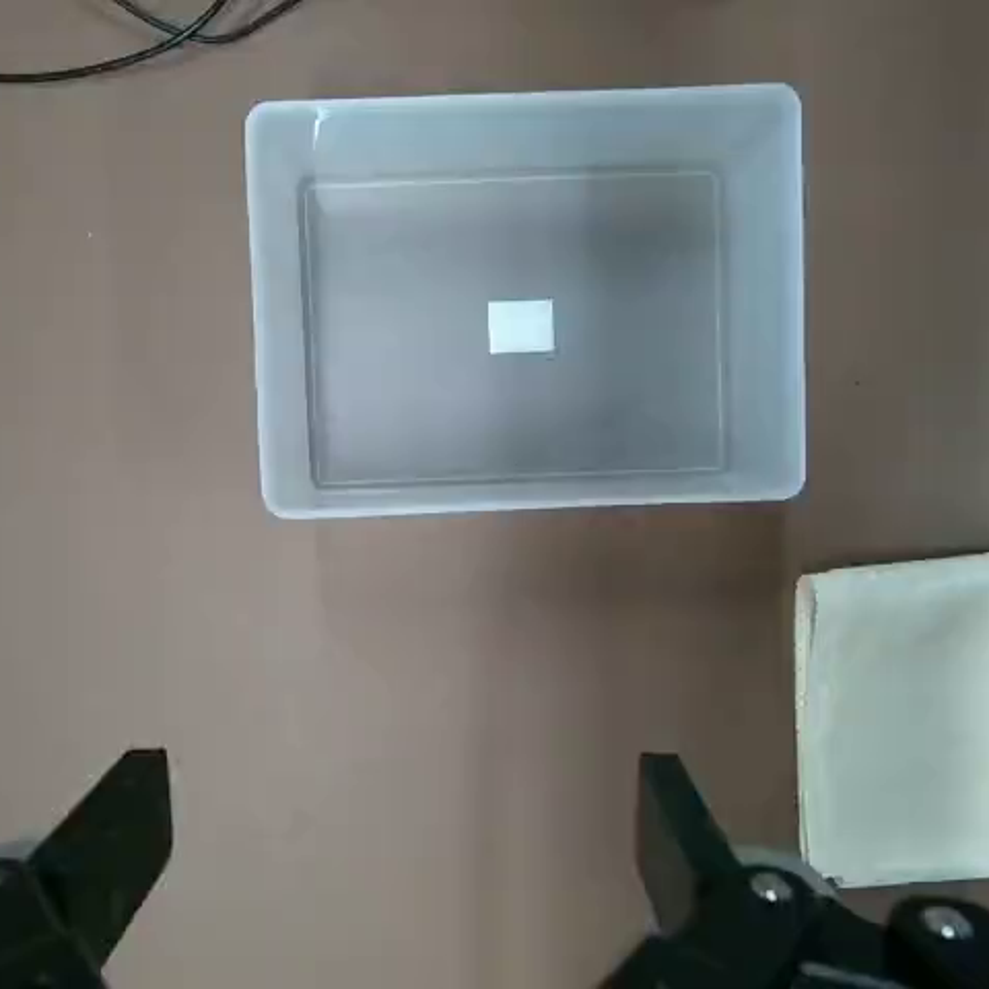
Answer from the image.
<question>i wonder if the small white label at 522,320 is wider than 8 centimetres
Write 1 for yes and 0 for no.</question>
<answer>0</answer>
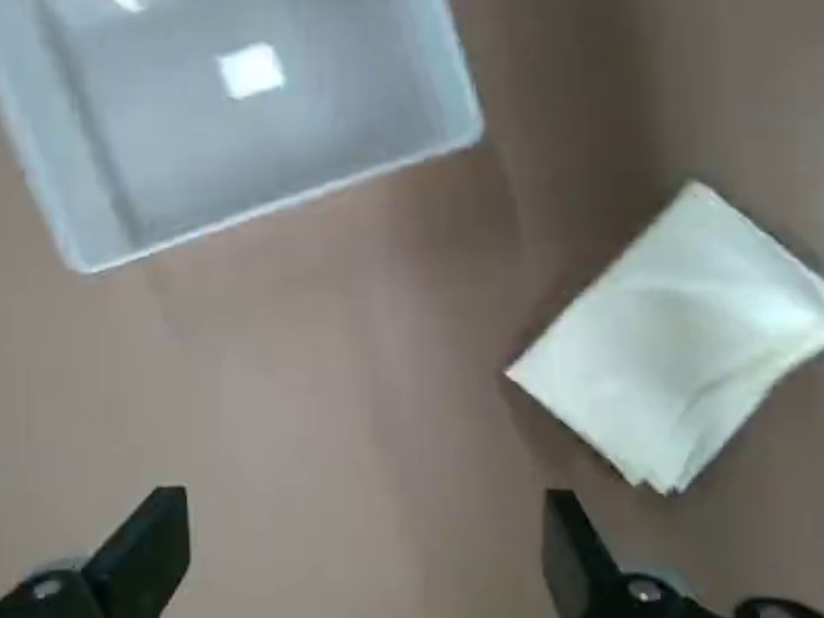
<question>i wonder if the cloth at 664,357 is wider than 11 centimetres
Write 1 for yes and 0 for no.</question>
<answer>1</answer>
